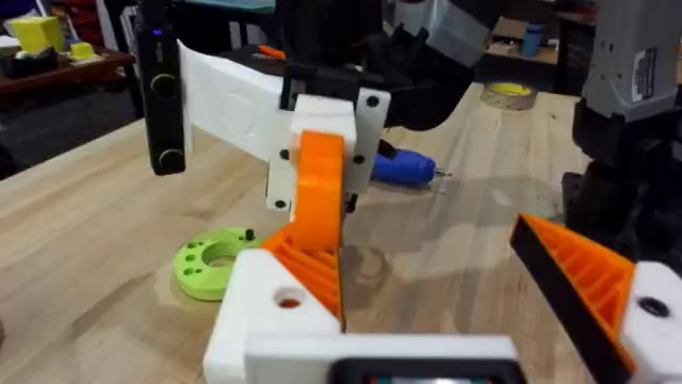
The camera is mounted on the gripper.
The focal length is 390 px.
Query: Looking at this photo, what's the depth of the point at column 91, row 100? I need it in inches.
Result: About 119.6 inches.
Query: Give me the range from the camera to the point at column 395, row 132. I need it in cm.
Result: About 67.7 centimetres.
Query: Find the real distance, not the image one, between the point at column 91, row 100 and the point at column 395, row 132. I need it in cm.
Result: About 318.2 centimetres.
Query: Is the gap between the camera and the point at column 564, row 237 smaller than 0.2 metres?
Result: Yep.
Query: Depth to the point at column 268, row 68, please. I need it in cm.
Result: About 78.8 centimetres.
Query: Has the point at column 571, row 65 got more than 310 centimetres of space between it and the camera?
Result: Nope.
